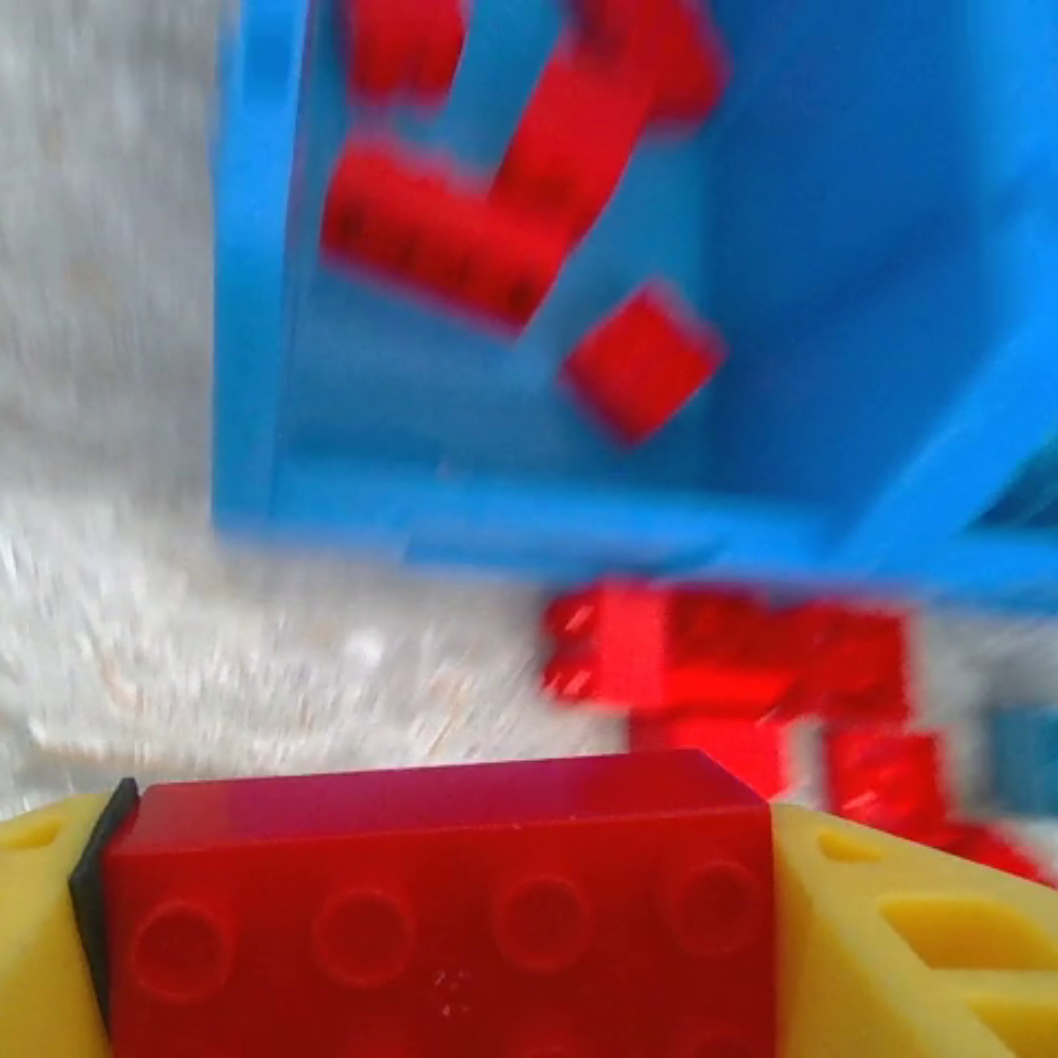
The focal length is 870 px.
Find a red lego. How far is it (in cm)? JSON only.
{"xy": [527, 909], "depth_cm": 7.5}
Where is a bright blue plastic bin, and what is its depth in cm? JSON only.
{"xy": [880, 221], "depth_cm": 19.2}
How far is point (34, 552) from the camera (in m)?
0.223
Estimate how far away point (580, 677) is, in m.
0.216
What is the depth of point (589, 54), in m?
0.267
